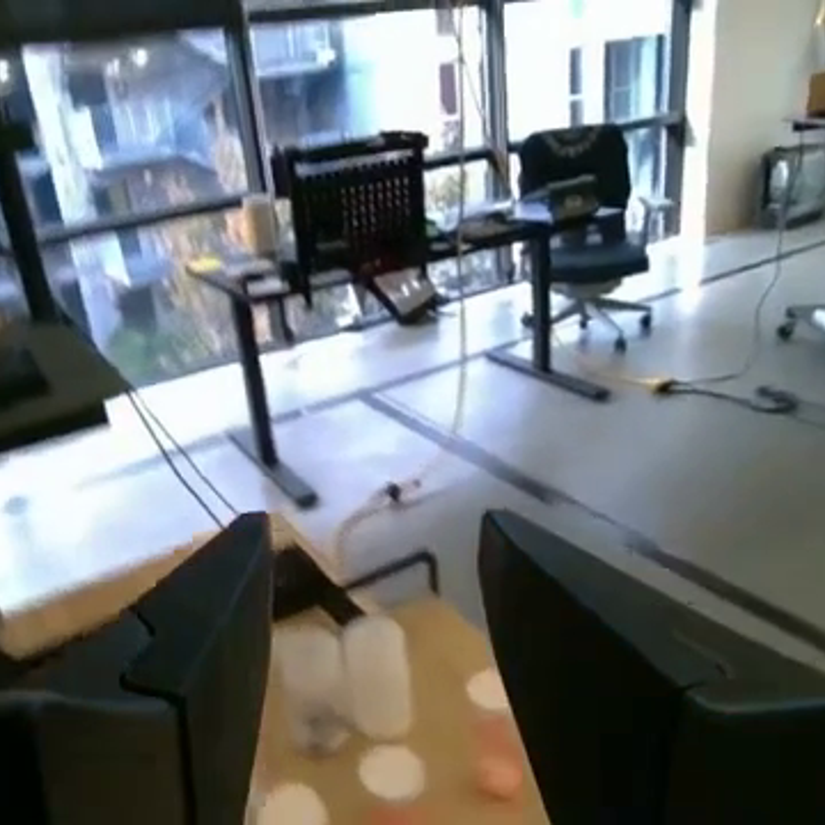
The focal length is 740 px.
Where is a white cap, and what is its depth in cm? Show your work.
Position in the image: (390, 768)
Endpoints: (360, 774), (425, 774)
Size in pixels = 425 - 360 = 65 px
Physical size ≈ 2.7 cm
Distance = focal length · physical size / size in pixels = 740 · 2.7 / 65 = 30.7 cm
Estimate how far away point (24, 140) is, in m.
1.20
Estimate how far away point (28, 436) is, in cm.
96.8
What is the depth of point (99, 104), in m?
3.39
